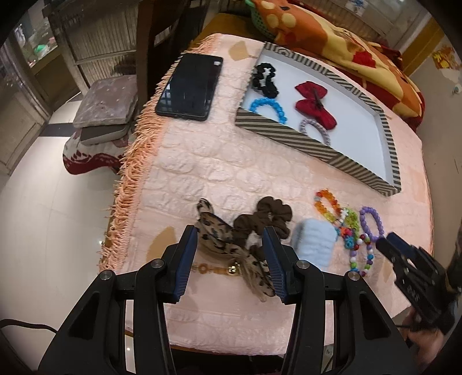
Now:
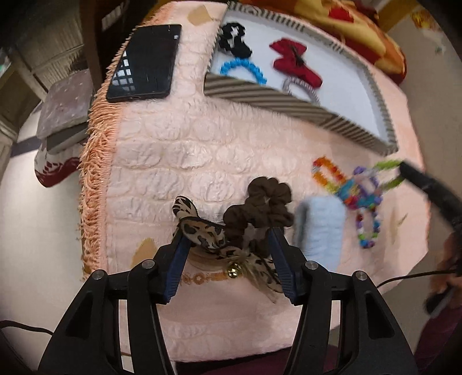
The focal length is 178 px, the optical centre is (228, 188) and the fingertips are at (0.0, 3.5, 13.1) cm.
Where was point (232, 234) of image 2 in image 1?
[237, 236]
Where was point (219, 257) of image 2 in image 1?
[224, 252]
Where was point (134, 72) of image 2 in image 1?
[179, 94]
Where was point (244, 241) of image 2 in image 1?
[246, 245]
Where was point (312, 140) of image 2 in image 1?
[318, 174]
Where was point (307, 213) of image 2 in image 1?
[302, 232]
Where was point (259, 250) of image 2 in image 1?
[257, 254]
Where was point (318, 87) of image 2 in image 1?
[331, 129]
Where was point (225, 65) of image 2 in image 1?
[255, 102]
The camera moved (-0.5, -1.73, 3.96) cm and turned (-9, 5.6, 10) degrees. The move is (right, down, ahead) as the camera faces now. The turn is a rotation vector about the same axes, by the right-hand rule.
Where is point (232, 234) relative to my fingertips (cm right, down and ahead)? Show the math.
Same point in image 1: (237, 236)
Lens distortion: small
Without the rotation = (237, 236) rotated by (9, -5.6, -10) degrees = (225, 206)
Parallax in y = 206 - 234 = -28 px
Pixels from centre = 206 - 188 = 18 px
Depth = (focal length * move down - pixels from centre * move ahead) / parallax = (178 * (-1.73) - 18 * 3.96) / (-28) = (-307.94 - 71.28) / (-28) = -379.22 / (-28) = 13.5 cm
Right of the camera = (x - centre x) * depth / focal length = (232 - 228) * 13.5 / 178 = 0.3 cm
Down from the camera = (y - centre y) * depth / focal length = (234 - 188) * 13.5 / 178 = 3.5 cm
From the fingertips = (right, down, depth) - fingertips = (0.3, 3.5, 13.5) - (0.0, 3.5, 13.1) = (0.3, 0.0, 0.4) cm
If I closed now, would that point be between the fingertips? yes
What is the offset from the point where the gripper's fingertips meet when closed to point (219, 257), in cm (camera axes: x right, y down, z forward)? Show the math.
Same point in image 1: (224, 252)
Lens distortion: small
Without the rotation = (224, 252) rotated by (9, -5.6, -10) degrees = (216, 223)
Parallax in y = 223 - 257 = -34 px
Pixels from centre = 223 - 188 = 35 px
Depth = (focal length * move down - pixels from centre * move ahead) / parallax = (178 * (-1.73) - 35 * 3.96) / (-34) = (-307.94 - 138.6) / (-34) = -446.54 / (-34) = 13.1 cm
Right of the camera: about -0.7 cm
Down from the camera: about 5.3 cm
From the fingertips = (right, down, depth) - fingertips = (-0.7, 5.3, 13.1) - (0.0, 3.5, 13.1) = (-0.7, 1.8, 0.0) cm
If I closed now, would that point be between the fingertips? maybe
